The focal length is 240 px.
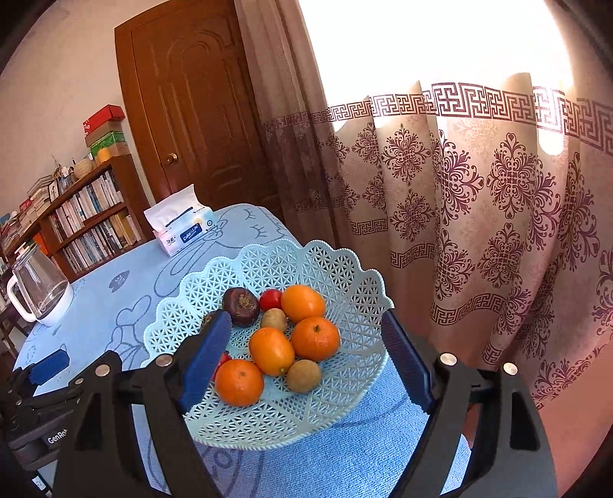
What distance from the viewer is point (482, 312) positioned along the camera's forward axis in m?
0.41

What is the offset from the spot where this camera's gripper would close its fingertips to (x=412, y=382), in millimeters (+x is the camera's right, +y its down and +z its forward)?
(39, 12, -59)

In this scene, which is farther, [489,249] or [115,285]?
[115,285]

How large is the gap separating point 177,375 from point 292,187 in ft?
3.44

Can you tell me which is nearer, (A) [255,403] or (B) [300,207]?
(A) [255,403]

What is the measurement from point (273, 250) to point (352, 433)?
20.3 cm

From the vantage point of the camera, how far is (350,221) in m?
0.81

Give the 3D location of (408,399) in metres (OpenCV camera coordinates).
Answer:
(0.077, 0.109, 0.136)

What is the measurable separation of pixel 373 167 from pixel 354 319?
2.009 ft

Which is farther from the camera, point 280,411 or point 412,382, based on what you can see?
point 280,411

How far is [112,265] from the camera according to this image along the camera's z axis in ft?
1.52

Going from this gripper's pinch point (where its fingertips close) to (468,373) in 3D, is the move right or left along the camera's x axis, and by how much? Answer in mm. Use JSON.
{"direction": "right", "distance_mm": 57}

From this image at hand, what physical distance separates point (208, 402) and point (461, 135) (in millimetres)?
409

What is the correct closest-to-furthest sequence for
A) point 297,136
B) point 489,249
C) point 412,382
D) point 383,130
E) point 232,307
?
point 412,382 < point 232,307 < point 489,249 < point 383,130 < point 297,136

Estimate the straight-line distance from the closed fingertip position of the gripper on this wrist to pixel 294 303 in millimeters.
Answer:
84

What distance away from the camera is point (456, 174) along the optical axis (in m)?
0.27

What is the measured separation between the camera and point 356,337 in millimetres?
185

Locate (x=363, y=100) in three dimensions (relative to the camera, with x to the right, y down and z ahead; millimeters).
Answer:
(177, -449, 583)

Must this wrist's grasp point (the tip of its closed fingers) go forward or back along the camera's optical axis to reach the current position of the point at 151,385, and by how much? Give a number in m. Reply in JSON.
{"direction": "back", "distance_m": 0.074}

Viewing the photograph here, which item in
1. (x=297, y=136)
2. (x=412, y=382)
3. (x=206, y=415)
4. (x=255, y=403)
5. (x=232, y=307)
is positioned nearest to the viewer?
(x=412, y=382)

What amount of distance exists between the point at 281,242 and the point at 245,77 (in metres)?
1.34

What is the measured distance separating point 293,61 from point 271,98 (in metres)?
0.20

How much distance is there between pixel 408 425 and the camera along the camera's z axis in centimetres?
11.7

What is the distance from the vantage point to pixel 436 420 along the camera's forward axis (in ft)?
0.14

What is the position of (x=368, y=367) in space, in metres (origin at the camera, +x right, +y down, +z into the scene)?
(0.043, 0.078, 0.140)

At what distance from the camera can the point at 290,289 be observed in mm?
223

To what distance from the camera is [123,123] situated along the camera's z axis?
0.97m
